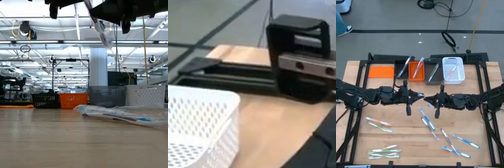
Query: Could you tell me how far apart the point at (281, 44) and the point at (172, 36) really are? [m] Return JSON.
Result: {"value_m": 3.03}
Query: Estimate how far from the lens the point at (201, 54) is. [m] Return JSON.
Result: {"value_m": 2.85}
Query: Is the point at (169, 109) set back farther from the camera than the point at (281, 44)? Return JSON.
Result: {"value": true}
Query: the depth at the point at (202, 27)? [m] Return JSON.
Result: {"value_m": 3.27}
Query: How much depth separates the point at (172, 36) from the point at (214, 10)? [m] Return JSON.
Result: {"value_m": 0.50}
